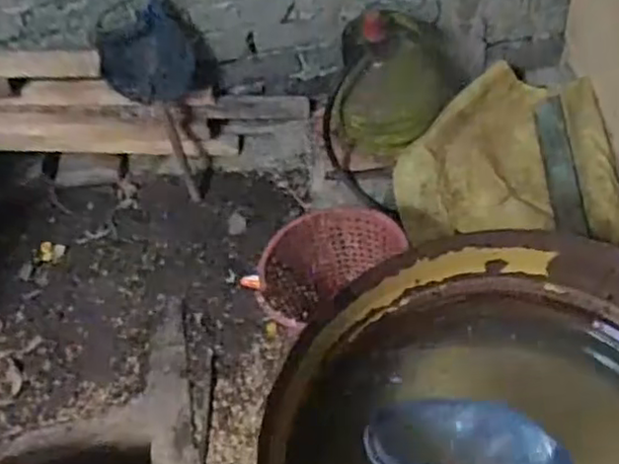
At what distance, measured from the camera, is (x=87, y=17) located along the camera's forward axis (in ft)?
5.13

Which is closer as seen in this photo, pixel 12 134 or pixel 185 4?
pixel 185 4

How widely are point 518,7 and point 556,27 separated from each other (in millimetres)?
126

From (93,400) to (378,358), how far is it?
78.5 cm

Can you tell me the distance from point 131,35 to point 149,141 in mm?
272

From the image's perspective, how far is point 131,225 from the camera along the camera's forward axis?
1.73 meters

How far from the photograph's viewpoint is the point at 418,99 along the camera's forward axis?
5.094ft

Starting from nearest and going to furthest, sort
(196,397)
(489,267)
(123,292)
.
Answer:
(489,267) < (196,397) < (123,292)

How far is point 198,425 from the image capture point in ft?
4.59

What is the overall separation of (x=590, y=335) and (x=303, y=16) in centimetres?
105.1

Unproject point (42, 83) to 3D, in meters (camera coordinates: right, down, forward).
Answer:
(-0.645, -0.362, 1.696)

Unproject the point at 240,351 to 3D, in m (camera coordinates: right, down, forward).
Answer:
(-0.152, 0.269, 1.490)

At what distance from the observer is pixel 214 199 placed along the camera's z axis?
1.78 m

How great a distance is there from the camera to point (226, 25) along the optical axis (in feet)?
5.26

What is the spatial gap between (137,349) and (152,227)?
33.2 centimetres

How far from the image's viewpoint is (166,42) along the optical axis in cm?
158.5

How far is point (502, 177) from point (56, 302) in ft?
3.66

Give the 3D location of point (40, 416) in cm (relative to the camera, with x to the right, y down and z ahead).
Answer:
(-58.5, 40.5, 150.3)

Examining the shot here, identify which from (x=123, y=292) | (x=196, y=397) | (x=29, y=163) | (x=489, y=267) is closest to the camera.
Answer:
(x=489, y=267)

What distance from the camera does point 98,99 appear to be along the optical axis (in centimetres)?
172.1

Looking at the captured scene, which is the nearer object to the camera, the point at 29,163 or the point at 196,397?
the point at 196,397

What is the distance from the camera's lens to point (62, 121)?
68.77 inches

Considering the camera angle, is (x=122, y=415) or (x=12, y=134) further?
(x=12, y=134)
